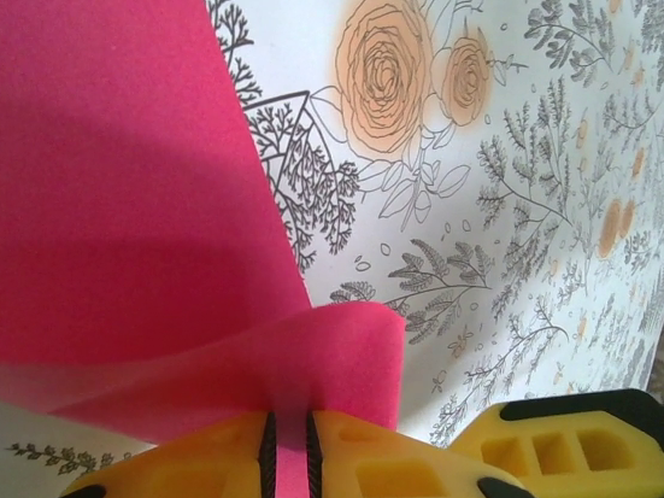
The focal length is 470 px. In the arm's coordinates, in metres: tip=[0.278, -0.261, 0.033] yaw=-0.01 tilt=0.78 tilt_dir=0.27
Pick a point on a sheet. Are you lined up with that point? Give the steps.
Sheet: pixel (75, 175)
Going straight down, the gripper lands at: (288, 428)
Error right in the picture ~ -0.031 m
Error up in the picture ~ 0.052 m
Picture right, in the arm's axes = (cos(yaw), sin(yaw)) = (cos(-0.01), sin(-0.01)) = (1.000, -0.010)
Picture up, in the arm's axes = (-sin(yaw), cos(yaw)) = (0.010, 1.000)
Move = error right * picture right + error up * picture up = -0.031 * (1.000, -0.010) + 0.052 * (0.010, 1.000) = (-0.030, 0.052) m
Target = tip + move = (0.278, -0.261) + (-0.030, 0.052) = (0.248, -0.209) m
Length of the move = sqrt((-0.030)**2 + 0.052**2) = 0.060 m
Lined up (within 0.02 m)? 0.060 >= 0.02, so no
